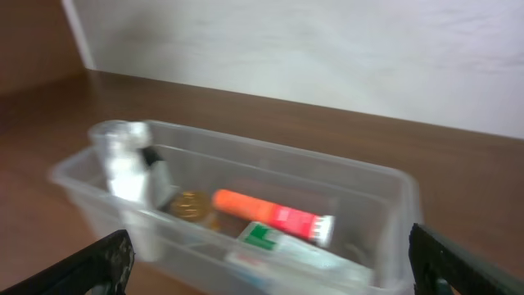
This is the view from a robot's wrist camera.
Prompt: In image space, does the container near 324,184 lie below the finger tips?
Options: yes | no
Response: no

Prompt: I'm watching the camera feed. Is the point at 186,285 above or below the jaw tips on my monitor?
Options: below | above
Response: below

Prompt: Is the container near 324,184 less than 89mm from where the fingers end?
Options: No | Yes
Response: No

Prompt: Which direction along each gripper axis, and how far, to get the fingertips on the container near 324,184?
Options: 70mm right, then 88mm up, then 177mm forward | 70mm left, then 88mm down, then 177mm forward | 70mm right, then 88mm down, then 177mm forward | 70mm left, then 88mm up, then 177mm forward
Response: 70mm right, then 88mm down, then 177mm forward

